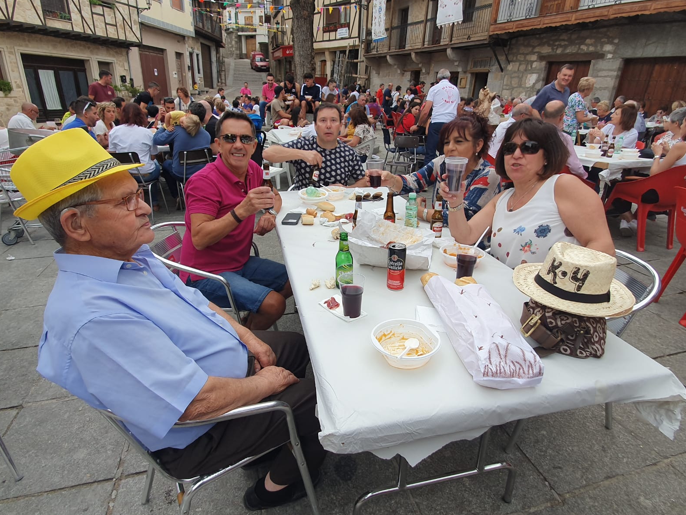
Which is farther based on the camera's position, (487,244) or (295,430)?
(487,244)

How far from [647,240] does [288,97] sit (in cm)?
1052

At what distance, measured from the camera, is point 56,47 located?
14.3m

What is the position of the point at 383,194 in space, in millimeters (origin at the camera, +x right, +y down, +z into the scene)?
(381, -585, 3381)

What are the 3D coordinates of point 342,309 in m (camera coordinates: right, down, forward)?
(0.00, 0.22, 1.52)

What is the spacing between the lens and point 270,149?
3.29 m

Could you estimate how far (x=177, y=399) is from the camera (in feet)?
3.60

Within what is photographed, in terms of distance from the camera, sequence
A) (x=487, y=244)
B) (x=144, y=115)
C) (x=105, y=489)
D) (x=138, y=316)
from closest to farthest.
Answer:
(x=138, y=316) → (x=105, y=489) → (x=487, y=244) → (x=144, y=115)

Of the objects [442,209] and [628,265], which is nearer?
[442,209]

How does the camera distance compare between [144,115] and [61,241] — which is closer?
[61,241]

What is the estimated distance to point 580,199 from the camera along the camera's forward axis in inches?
74.9

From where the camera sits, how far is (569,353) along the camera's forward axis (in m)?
1.27

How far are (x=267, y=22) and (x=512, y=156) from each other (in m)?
56.5

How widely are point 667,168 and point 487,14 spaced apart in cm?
1462

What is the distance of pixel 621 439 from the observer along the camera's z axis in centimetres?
193

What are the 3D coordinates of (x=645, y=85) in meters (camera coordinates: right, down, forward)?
(8.66, -4.92, 10.33)

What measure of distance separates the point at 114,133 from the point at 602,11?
1249cm

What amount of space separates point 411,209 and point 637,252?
12.2 feet

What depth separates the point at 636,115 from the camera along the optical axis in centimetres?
553

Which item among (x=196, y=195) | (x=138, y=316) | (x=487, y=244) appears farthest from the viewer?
(x=487, y=244)

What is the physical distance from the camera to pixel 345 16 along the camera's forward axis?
27.6m

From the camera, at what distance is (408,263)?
1.81 m

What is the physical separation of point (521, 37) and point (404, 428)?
16.6m
